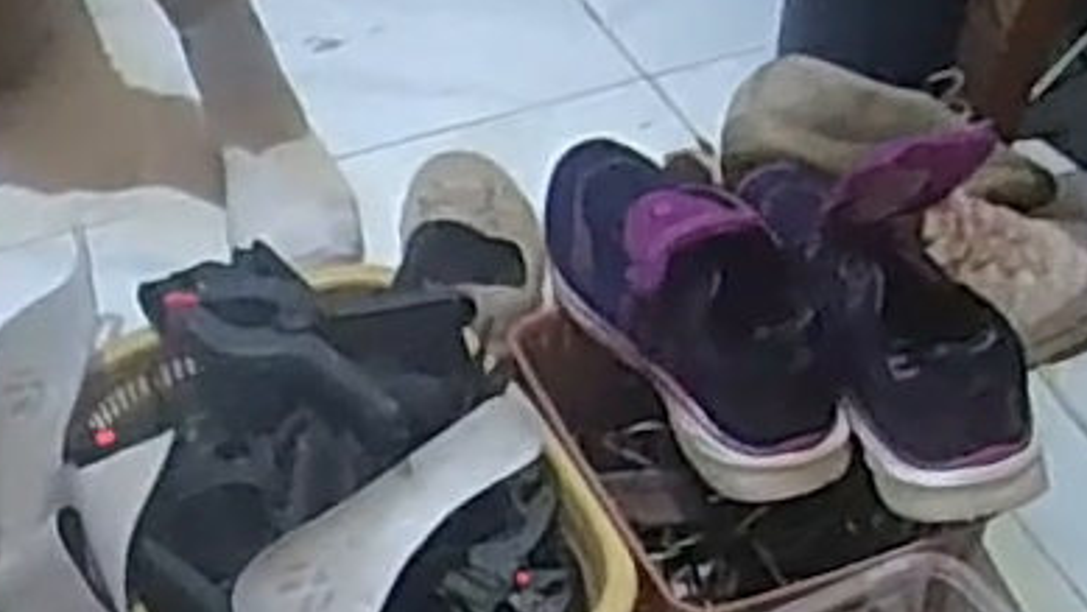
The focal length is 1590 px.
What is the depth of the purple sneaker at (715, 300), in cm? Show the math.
Opposite edges: (568, 148), (842, 477)
Actual size across the line of sight: about 23.1 cm
Apparent size = sqrt((842 - 568)^2 + (477 - 148)^2) = 428 px
Depth = focal length * actual size / apparent size = 1590 * 23.1 / 428 = 85.8 cm
